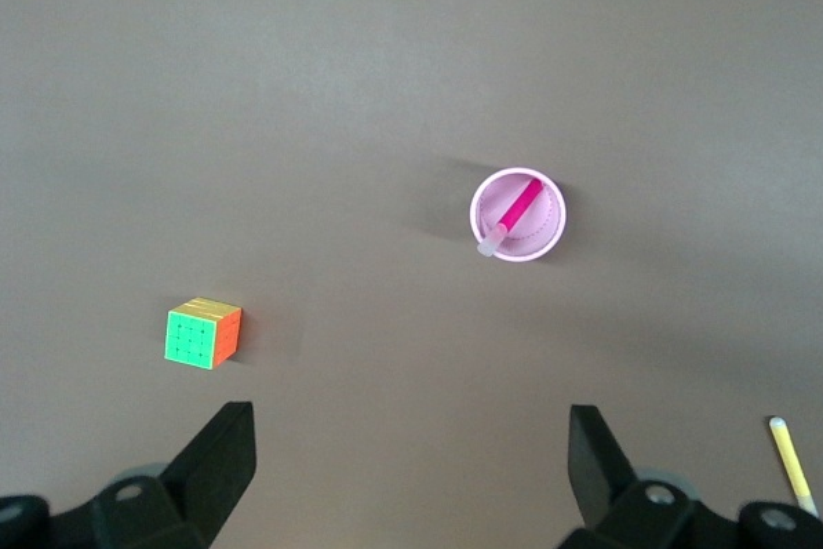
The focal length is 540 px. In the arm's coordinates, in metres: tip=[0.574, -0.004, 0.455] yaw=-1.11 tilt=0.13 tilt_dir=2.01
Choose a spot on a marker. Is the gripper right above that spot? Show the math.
Marker: at (520, 204)
Where the gripper would land: (490, 255)
Gap right in the picture ≈ 0.035 m
Gap up in the picture ≈ 0.060 m
Picture right, in the arm's axes = (cos(yaw), sin(yaw)) = (cos(-1.11), sin(-1.11)) = (0.445, -0.896)
Picture up, in the arm's axes = (-sin(yaw), cos(yaw)) = (0.896, 0.445)
Move = gap right · picture right + gap up · picture up = 0.035 · (0.445, -0.896) + 0.060 · (0.896, 0.445) = (0.069, -0.005) m
Target = tip + move = (0.574, -0.004) + (0.069, -0.005) = (0.643, -0.009) m
Distance to move = √(0.069² + (-0.005)²) = 0.069 m
Lined up (within 0.02 m)? 0.069 ≥ 0.02, so no
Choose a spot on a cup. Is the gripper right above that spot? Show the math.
Cup: at (553, 231)
Where the gripper would land: (490, 255)
Gap right in the picture ≈ 0.067 m
Gap up in the picture ≈ 0.035 m
Picture right, in the arm's axes = (cos(yaw), sin(yaw)) = (cos(-1.11), sin(-1.11)) = (0.445, -0.896)
Picture up, in the arm's axes = (-sin(yaw), cos(yaw)) = (0.896, 0.445)
Move = gap right · picture right + gap up · picture up = 0.067 · (0.445, -0.896) + 0.035 · (0.896, 0.445) = (0.061, -0.044) m
Target = tip + move = (0.574, -0.004) + (0.061, -0.044) = (0.635, -0.048) m
Distance to move = √(0.061² + (-0.044)²) = 0.075 m
Lined up (within 0.02 m)? 0.075 ≥ 0.02, so no
